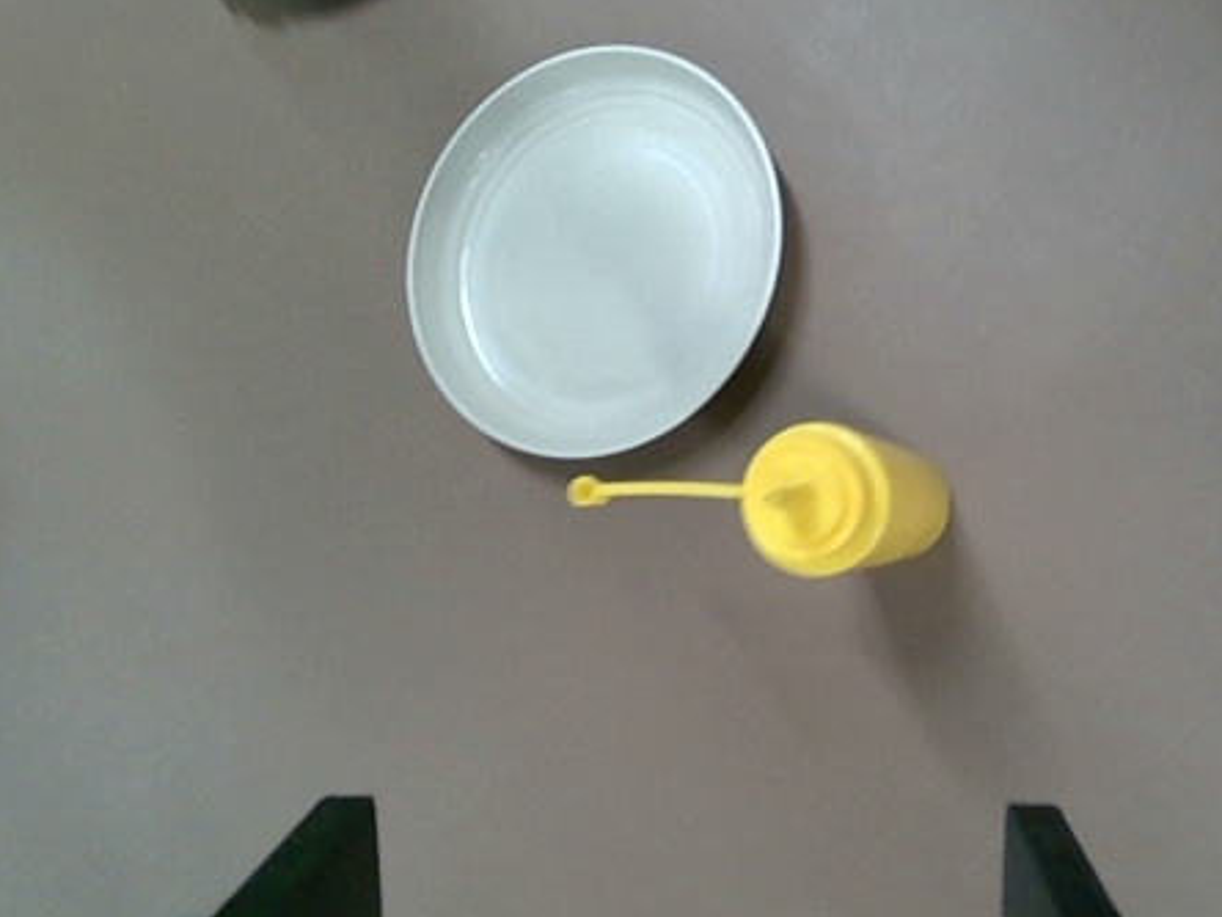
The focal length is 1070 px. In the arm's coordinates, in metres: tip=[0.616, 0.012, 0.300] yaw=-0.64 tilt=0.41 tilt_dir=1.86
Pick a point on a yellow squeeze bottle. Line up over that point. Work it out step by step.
Yellow squeeze bottle: pixel (835, 502)
Where the gripper would land: (978, 660)
Gap right in the image: about -0.019 m
Gap up in the image: about 0.059 m
Image right, in the arm's axes = (cos(yaw), sin(yaw)) = (cos(-0.64), sin(-0.64)) = (0.802, -0.597)
Image up, in the arm's axes = (-sin(yaw), cos(yaw)) = (0.597, 0.802)
Move = gap right * image right + gap up * image up = -0.019 * (0.802, -0.597) + 0.059 * (0.597, 0.802) = (0.020, 0.059) m
Goal = tip + move = (0.616, 0.012) + (0.020, 0.059) = (0.636, 0.071) m
Length of the move = sqrt(0.020^2 + 0.059^2) = 0.062 m
Lined up before the move (within 0.02 m)? 0.062 >= 0.02, so no
